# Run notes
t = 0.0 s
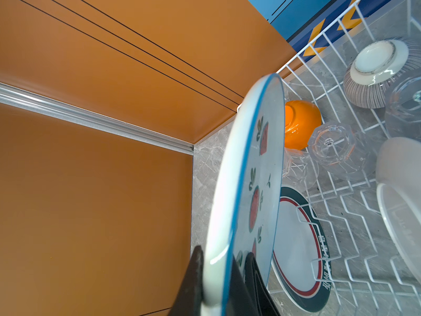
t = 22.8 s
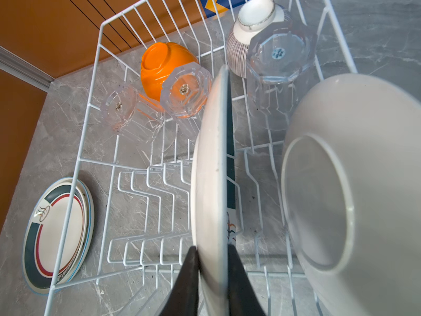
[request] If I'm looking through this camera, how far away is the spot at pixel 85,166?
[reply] 41.5 cm
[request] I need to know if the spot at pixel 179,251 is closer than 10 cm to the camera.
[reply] No
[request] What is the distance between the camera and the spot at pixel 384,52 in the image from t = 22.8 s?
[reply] 23.7 cm
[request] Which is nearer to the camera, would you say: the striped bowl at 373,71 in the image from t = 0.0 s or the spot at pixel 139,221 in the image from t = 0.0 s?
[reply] The striped bowl at 373,71 in the image from t = 0.0 s
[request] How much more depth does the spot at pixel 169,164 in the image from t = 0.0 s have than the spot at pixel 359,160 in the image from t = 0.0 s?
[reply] 58.3 cm
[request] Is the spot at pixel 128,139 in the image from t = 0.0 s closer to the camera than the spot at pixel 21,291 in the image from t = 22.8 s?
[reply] No
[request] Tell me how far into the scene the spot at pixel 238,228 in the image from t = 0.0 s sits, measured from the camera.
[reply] 11.8 cm
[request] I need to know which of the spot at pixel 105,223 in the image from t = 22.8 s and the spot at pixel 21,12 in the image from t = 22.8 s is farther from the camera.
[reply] The spot at pixel 21,12 in the image from t = 22.8 s
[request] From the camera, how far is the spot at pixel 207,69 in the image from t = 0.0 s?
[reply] 51.0 cm
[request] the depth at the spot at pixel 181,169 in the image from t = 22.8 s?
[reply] 30.1 cm
